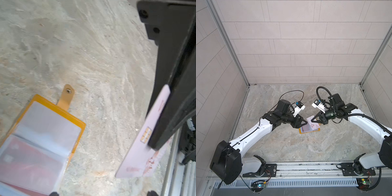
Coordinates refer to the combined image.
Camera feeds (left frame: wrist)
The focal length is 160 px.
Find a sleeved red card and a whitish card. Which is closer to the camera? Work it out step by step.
Sleeved red card: at (28, 166), depth ≈ 23.6 cm
Whitish card: at (139, 156), depth ≈ 9.9 cm
Depths: 9.9 < 23.6
Answer: whitish card
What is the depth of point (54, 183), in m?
0.24
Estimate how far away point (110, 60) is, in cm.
41.1
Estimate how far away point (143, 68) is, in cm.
46.0
